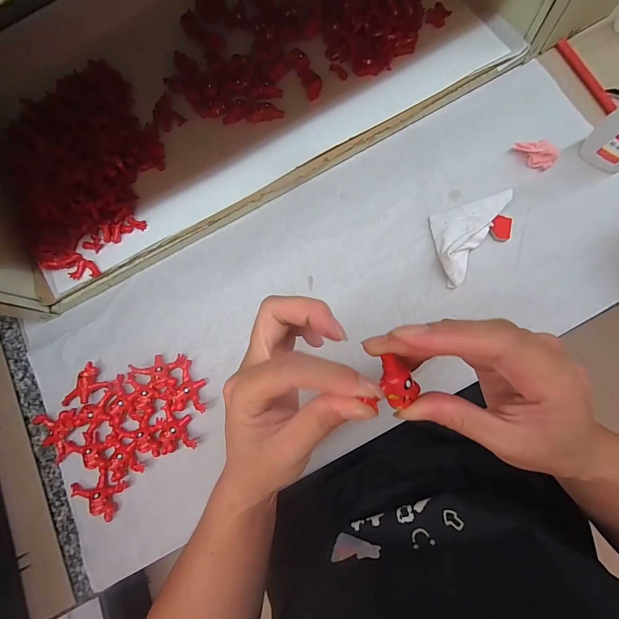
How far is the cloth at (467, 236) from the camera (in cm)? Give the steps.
Endpoints: (428, 222), (513, 194)
Actual size ≈ 8.2 cm
Size in pixels = √((513 - 428)² + (222 - 194)²) = 89 px
Focal length ≈ 320 px
Depth = focal length × actual size / size in pixels = 320 × 8.2 / 89 = 29.5 cm
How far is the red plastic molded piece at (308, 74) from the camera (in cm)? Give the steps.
Endpoints: (296, 47), (318, 97)
Actual size ≈ 5.6 cm
Size in pixels = √((318 - 296)² + (97 - 47)²) = 55 px
Depth = focal length × actual size / size in pixels = 320 × 5.6 / 55 = 32.6 cm
